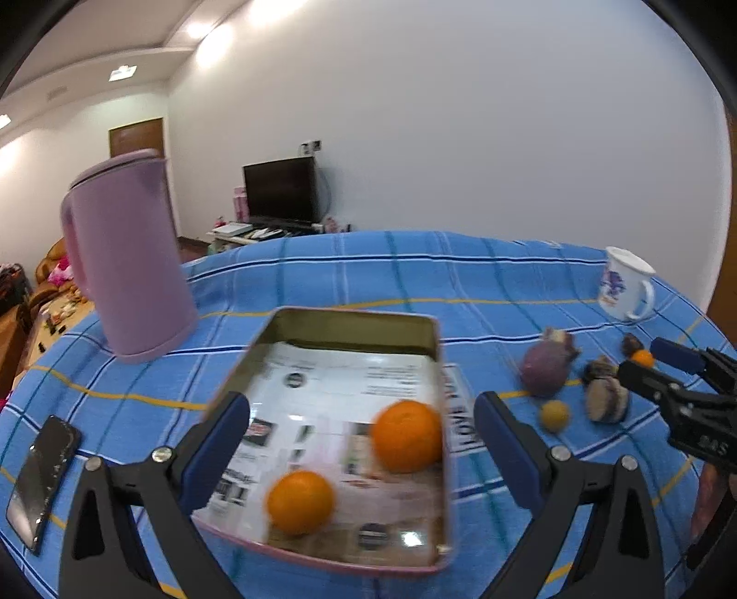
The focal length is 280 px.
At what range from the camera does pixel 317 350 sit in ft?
0.89

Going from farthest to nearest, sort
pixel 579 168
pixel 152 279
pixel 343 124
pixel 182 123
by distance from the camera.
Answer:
1. pixel 182 123
2. pixel 343 124
3. pixel 579 168
4. pixel 152 279

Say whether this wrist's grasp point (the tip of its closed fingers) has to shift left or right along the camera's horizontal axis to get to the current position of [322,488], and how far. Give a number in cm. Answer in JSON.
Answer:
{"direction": "left", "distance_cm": 2.0}

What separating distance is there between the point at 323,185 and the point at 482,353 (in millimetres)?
1731

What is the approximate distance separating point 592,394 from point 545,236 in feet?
3.94

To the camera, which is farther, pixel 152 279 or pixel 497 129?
pixel 497 129

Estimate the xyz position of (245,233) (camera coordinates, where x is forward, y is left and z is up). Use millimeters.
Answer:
(1969, 887, 625)

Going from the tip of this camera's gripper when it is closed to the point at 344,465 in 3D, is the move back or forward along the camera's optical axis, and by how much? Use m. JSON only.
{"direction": "forward", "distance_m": 0.037}

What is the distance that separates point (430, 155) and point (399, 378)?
4.465 ft

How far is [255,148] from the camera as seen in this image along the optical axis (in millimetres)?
1897

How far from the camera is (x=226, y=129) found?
1.99 m

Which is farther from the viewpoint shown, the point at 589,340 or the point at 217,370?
the point at 589,340

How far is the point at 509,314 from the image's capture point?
12.64 inches

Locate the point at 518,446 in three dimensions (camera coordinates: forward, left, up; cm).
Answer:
(7.0, -4.9, -4.1)

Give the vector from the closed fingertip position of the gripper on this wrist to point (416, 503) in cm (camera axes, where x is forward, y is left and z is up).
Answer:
(1.2, -3.4, -8.0)

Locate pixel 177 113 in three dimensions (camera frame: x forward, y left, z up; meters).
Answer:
(2.384, 2.426, 2.663)

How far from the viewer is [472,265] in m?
0.38

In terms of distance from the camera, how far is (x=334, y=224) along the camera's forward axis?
1.68 metres

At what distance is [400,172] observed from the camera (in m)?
1.38

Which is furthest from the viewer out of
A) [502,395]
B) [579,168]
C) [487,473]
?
[579,168]

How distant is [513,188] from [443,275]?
1.07m

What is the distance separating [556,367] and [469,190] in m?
1.27

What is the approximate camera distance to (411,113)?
1.17 metres

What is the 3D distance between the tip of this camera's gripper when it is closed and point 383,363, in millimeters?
125

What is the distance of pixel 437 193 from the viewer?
1.31 meters

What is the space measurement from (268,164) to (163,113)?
2946mm

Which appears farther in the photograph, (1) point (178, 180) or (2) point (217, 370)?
(1) point (178, 180)
